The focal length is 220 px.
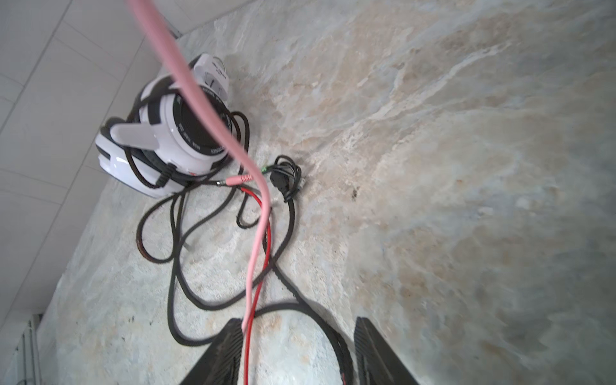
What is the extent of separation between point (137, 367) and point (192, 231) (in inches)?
6.27

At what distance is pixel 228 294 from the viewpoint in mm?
210

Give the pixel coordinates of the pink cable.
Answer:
(258, 240)

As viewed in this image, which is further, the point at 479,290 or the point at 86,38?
the point at 86,38

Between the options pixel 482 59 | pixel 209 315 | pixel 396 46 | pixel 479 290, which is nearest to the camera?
pixel 479 290

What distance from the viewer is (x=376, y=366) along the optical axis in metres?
0.067

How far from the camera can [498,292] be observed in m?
0.112

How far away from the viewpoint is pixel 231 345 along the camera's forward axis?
79 mm

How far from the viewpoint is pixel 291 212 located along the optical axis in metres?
0.188

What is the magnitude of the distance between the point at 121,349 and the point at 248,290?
231 mm

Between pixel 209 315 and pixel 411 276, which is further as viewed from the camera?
pixel 209 315

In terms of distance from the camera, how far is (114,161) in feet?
0.726

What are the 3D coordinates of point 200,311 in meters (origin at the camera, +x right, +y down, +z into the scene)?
(-0.099, 0.100, 0.223)

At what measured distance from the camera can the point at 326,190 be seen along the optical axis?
0.184 metres

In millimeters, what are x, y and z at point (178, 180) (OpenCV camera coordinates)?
(-133, -28, 242)

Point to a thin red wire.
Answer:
(247,350)

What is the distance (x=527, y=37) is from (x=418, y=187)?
0.357 ft

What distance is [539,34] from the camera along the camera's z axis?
0.135 m

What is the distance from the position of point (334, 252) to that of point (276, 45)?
27.3 centimetres
